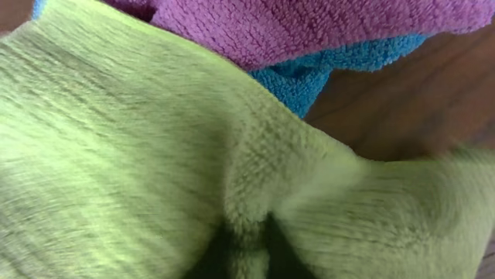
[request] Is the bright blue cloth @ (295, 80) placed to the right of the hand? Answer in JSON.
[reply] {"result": true}
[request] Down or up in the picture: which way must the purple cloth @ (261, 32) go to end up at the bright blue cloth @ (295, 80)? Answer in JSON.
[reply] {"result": "down"}
